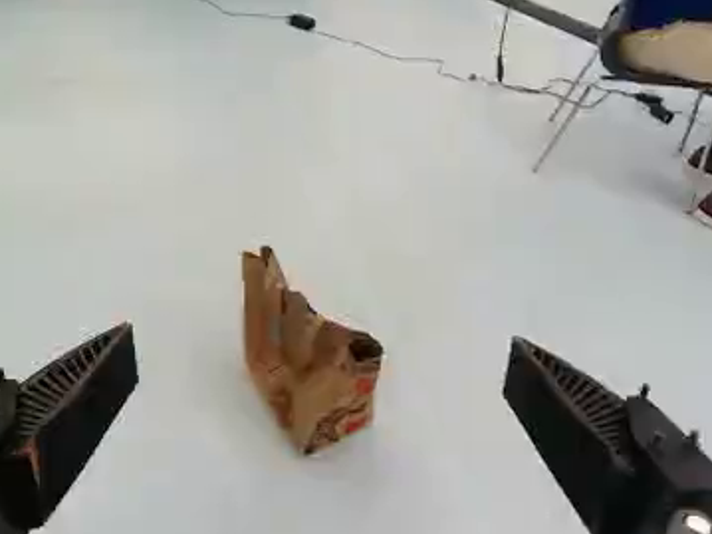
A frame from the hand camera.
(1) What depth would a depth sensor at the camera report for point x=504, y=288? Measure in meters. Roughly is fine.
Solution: 1.4 meters
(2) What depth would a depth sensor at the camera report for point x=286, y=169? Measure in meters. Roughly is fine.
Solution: 1.8 meters
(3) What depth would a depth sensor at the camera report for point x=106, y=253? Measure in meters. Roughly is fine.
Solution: 1.4 meters
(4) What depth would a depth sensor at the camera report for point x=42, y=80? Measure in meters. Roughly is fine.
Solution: 2.2 meters
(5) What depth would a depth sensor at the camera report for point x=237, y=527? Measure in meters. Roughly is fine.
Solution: 0.9 meters
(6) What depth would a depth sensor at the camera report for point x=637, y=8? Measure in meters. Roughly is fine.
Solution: 1.6 meters
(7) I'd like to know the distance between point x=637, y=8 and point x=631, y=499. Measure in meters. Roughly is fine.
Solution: 1.9 meters
